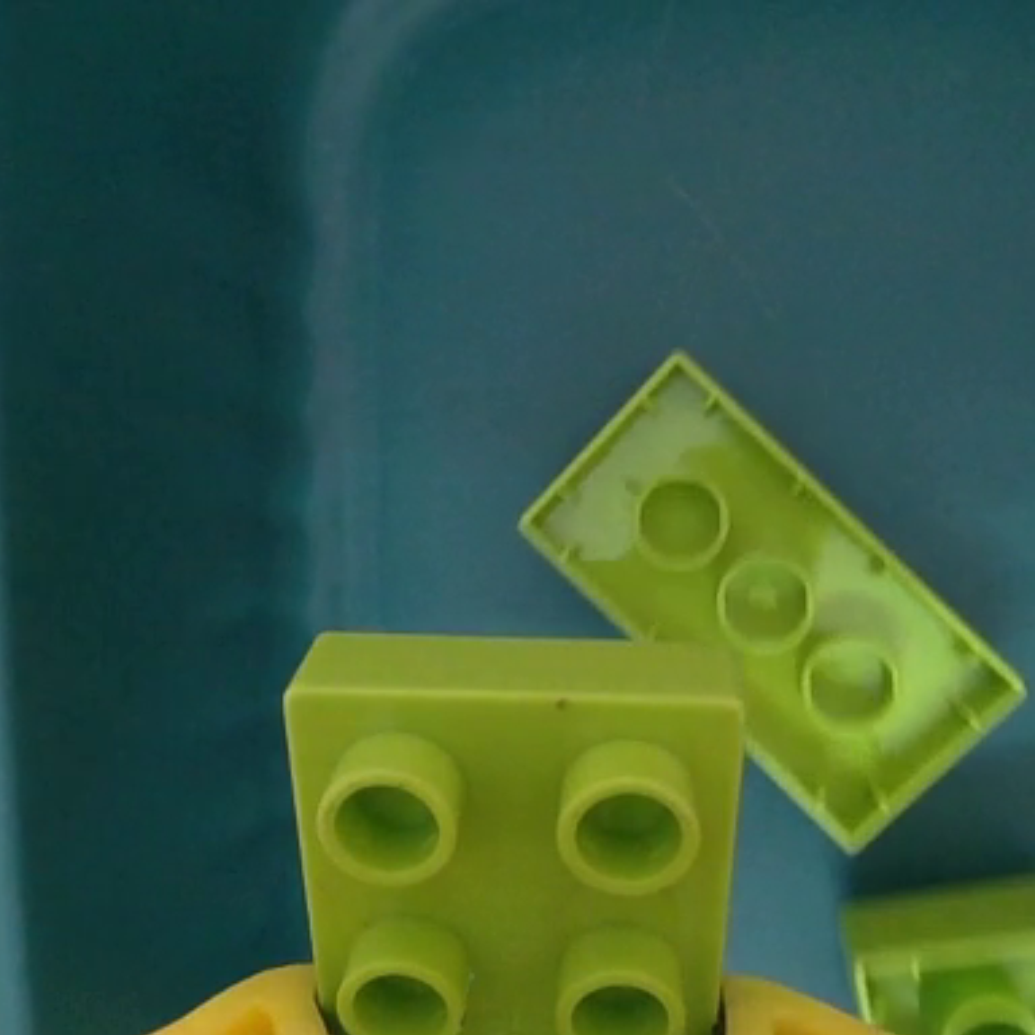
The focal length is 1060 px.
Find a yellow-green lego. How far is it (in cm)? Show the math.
Location: (516, 809)
Edge pixels: (314, 963), (723, 963)
Apparent size = 723 - 314 = 409 px
True size ≈ 3.1 cm
Depth = focal length × true size / apparent size = 1060 × 3.1 / 409 = 8.0 cm
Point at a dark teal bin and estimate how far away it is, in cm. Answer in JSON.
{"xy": [152, 540], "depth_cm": 13.1}
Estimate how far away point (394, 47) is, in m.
0.15
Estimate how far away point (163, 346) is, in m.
0.13
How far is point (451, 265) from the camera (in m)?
0.15
